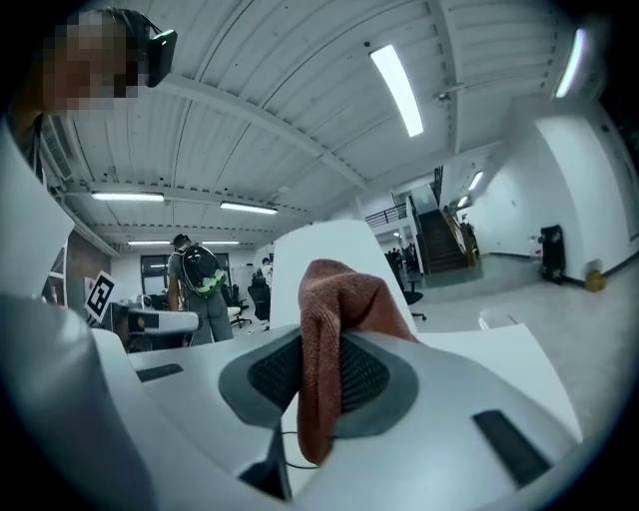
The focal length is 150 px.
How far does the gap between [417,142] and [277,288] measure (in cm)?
320.1

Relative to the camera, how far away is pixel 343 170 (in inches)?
97.63

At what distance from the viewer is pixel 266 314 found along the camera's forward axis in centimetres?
262.6

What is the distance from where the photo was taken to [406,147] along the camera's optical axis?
2.158 m

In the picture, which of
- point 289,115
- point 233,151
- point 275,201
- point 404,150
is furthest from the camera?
point 275,201

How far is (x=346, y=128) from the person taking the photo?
5.703ft

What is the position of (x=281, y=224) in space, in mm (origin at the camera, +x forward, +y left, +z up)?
(4921, 1338, 947)

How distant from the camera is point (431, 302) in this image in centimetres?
233.7

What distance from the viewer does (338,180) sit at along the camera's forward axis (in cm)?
308.1

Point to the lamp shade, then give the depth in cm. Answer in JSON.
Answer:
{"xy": [324, 251], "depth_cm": 16.4}

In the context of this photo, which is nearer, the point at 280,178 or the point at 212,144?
the point at 212,144

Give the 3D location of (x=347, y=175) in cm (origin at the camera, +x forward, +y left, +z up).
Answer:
(260.8, -50.3, 143.7)

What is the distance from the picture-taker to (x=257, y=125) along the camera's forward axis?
1443 mm

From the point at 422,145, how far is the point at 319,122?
6.342 ft

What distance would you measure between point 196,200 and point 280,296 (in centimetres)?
324.7

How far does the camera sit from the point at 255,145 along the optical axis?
5.725 ft

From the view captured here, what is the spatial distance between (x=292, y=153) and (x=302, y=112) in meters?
0.722

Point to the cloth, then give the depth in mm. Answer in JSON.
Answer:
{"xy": [328, 338], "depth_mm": 85}
